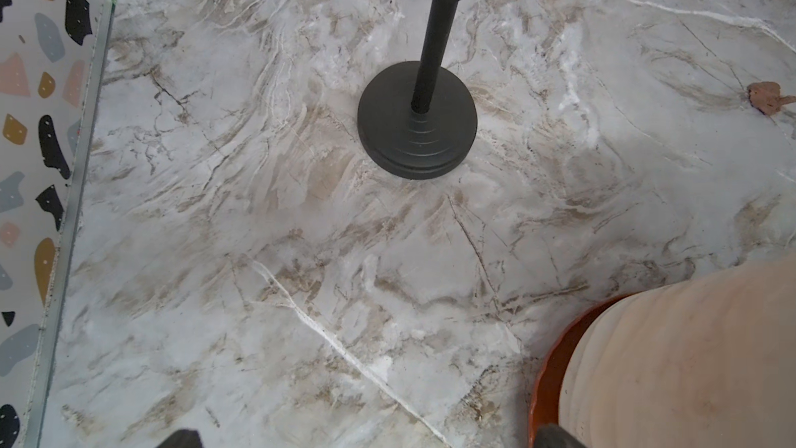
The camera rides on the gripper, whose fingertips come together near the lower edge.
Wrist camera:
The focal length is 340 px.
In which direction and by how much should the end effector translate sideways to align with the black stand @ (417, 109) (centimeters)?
4.4 centimeters right
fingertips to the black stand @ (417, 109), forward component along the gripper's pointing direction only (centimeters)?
26.4 centimeters
